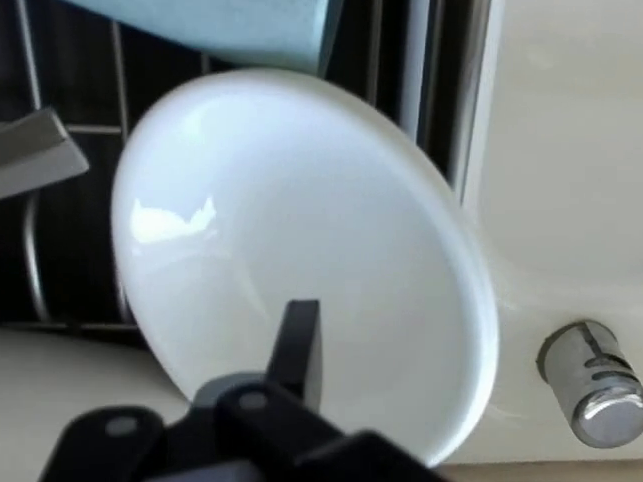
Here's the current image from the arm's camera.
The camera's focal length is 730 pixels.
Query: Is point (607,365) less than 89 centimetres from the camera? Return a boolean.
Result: true
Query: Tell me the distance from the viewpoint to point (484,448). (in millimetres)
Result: about 437 millimetres
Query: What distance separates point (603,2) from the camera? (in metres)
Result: about 0.479 metres
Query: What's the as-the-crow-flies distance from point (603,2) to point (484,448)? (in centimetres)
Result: about 30.2 centimetres
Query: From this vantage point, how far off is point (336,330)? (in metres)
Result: about 0.234 metres
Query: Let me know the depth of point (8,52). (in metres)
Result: about 0.282 metres
